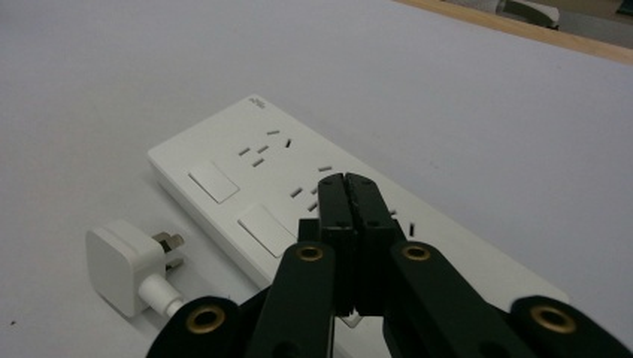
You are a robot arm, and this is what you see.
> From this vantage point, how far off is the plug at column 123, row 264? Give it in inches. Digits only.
5.3
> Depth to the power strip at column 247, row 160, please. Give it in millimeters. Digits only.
187
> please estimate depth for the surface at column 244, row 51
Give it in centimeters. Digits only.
31.3
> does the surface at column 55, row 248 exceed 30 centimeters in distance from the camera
no
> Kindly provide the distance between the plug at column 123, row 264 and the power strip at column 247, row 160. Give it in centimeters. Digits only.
8.1
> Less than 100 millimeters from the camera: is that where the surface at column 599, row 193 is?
no
